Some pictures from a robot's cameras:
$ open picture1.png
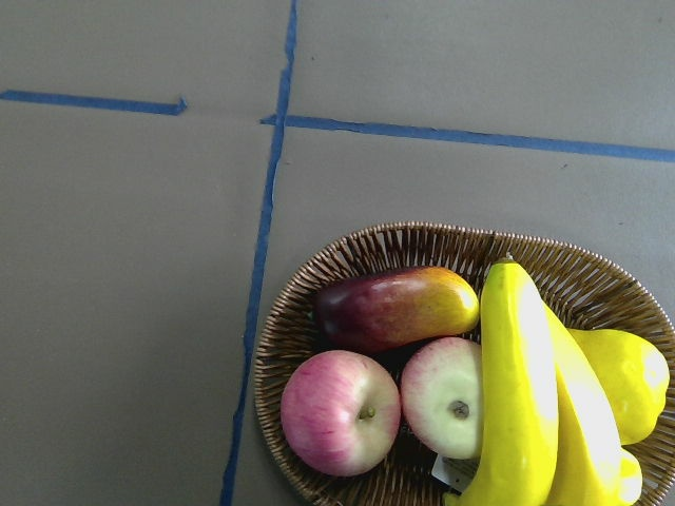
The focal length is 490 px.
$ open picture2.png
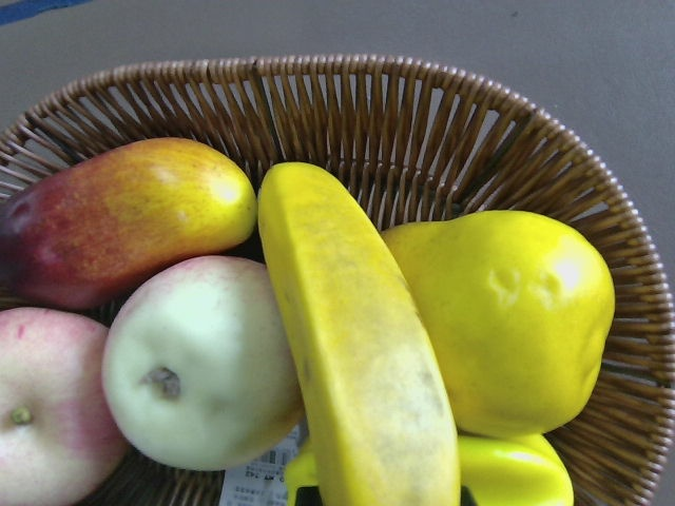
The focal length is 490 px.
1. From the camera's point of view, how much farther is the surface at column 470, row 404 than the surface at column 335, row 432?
roughly 3.4 centimeters
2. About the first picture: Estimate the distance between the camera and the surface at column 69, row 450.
roughly 41.6 centimeters
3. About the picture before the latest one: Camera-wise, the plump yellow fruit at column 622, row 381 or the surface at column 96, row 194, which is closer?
the plump yellow fruit at column 622, row 381
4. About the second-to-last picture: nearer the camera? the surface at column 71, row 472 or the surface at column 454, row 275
the surface at column 454, row 275
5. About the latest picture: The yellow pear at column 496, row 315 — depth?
roughly 14.2 centimeters
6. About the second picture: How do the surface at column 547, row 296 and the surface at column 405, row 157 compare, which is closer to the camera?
the surface at column 547, row 296
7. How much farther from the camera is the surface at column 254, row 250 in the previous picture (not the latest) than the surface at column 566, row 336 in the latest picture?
27.6 centimeters
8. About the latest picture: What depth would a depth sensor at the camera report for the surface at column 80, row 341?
roughly 19.2 centimeters
